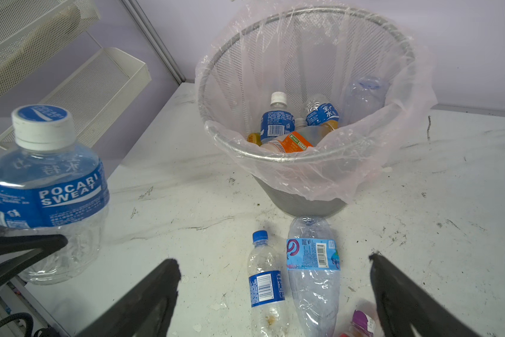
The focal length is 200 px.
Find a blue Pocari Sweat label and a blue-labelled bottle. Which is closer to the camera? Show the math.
Blue Pocari Sweat label: at (277, 121), depth: about 35.2 cm
Blue-labelled bottle: at (49, 195), depth: about 16.1 cm
Depths: 16.1 < 35.2
Closer to the camera: blue-labelled bottle
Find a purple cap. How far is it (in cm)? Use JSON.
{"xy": [363, 321], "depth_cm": 30.5}
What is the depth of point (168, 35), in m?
0.689
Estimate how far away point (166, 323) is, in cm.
8.5
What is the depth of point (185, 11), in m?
0.590
